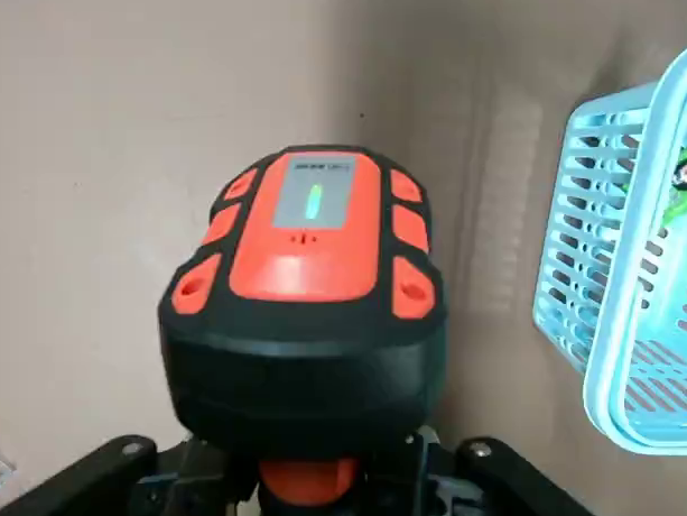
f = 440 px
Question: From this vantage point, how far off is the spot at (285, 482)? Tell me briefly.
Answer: Approximately 9.4 cm.

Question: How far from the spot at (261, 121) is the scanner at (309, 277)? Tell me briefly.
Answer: ~38.9 cm

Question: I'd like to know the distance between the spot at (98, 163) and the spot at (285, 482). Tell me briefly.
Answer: Best guess: 44.0 cm.

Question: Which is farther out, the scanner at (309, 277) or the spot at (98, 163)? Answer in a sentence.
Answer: The spot at (98, 163) is more distant.

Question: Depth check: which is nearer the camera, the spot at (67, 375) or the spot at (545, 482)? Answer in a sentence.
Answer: Pretty sure it's the spot at (545, 482).

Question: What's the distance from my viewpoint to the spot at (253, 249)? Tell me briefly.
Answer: About 8.8 cm.

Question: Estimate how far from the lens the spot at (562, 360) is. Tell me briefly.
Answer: Looks like 52.8 cm.

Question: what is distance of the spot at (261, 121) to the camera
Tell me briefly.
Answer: 43.6 cm from the camera.

